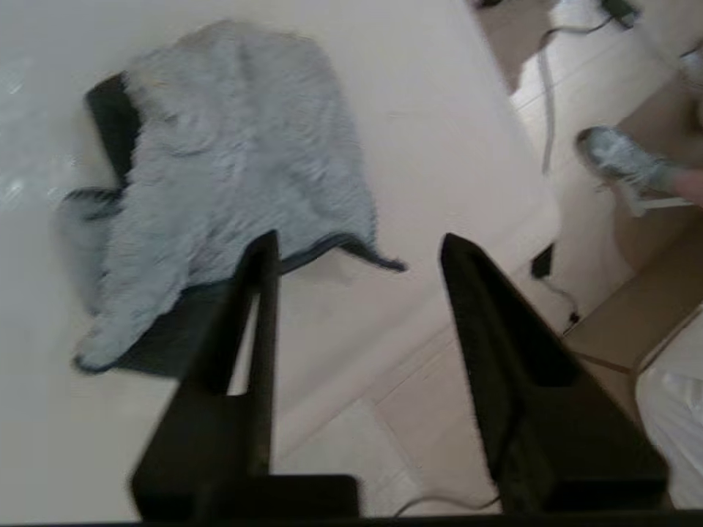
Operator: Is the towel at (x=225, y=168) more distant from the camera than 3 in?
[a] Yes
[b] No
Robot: a
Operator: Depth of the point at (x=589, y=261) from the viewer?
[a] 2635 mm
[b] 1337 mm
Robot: b
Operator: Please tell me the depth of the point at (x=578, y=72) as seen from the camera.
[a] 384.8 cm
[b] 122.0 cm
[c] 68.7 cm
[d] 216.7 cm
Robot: b
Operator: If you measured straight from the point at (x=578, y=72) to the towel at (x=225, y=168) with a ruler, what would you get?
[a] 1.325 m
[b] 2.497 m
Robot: a
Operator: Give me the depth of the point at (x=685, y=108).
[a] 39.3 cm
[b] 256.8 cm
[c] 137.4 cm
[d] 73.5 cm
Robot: c
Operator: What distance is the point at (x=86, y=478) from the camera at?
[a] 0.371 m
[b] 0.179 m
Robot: b
